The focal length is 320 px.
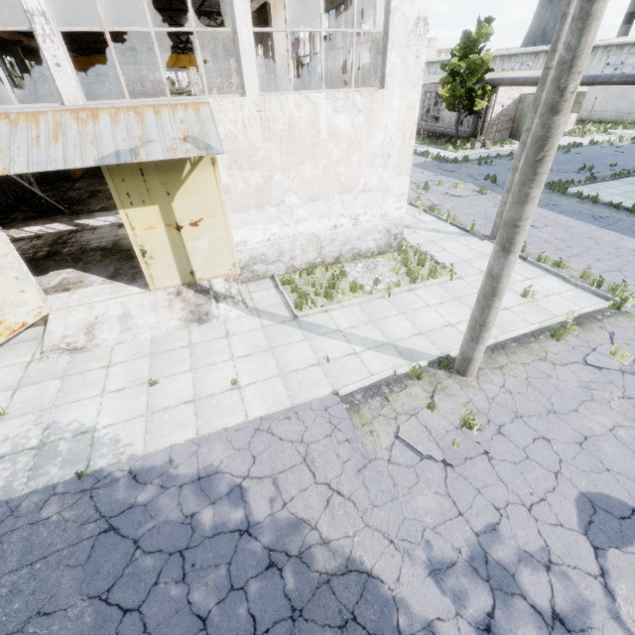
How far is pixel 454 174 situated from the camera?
2259 centimetres

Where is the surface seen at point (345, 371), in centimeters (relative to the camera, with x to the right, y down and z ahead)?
(68, 131, 767)

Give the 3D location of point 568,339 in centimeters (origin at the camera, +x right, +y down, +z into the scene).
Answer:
(657, 59, 832)

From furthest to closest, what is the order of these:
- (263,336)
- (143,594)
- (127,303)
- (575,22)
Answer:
(127,303), (263,336), (143,594), (575,22)

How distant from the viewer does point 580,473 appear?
5551mm

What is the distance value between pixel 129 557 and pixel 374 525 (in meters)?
3.75

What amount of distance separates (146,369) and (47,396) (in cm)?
213

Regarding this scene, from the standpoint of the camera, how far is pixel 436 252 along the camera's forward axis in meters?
12.7

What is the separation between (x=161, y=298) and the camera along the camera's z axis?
10008 mm

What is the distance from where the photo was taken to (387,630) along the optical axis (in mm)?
4055

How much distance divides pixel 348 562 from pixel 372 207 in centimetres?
1018

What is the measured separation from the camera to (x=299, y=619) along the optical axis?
4164mm

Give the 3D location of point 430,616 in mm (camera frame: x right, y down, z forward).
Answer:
(1470, 3905, 4145)

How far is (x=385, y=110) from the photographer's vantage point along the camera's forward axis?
9.68 metres

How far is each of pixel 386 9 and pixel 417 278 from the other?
746cm

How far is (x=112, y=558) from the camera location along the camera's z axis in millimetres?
4777

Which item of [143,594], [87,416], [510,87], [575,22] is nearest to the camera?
[575,22]

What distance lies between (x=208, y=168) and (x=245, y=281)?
12.3ft

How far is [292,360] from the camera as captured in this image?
8.03 m

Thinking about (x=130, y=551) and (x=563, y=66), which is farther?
(x=130, y=551)

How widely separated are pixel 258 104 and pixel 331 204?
11.8 feet

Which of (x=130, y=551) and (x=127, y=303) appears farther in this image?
(x=127, y=303)

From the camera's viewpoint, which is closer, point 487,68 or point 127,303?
point 127,303
